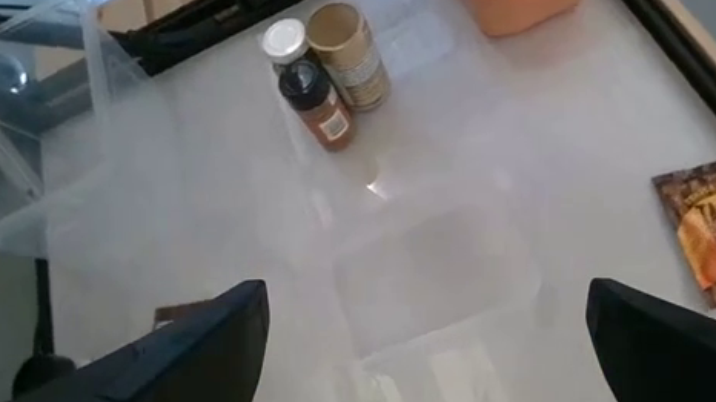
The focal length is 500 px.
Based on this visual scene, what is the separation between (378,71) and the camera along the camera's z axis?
526 millimetres

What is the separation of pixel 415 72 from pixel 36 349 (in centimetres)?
53.1

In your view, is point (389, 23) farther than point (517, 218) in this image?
Yes

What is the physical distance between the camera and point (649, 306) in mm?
86

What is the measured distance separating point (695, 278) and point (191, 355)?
452mm

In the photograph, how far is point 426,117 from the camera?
0.54 m

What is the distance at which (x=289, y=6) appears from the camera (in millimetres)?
661

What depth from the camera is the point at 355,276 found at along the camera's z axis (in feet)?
1.62

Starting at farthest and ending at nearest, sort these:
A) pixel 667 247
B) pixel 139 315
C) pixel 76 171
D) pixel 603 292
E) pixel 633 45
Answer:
pixel 76 171
pixel 139 315
pixel 633 45
pixel 667 247
pixel 603 292

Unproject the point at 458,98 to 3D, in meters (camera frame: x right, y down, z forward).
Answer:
(0.109, -0.110, 0.536)

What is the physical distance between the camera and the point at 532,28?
542mm

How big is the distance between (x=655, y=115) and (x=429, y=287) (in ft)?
0.90

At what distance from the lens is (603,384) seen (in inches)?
15.57

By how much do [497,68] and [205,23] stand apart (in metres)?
0.39

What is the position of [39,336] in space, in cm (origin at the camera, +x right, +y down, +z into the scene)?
(-36.3, 15.5, 58.0)

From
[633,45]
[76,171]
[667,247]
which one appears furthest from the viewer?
[76,171]

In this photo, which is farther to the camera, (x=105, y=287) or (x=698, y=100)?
(x=105, y=287)

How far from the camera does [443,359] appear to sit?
441mm

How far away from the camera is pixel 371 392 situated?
0.45 m

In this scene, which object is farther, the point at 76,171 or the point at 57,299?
the point at 76,171

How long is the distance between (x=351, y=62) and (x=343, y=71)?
13 mm

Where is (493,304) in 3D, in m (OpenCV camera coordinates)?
(0.124, 0.094, 0.445)

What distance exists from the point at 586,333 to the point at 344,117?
31.0 centimetres
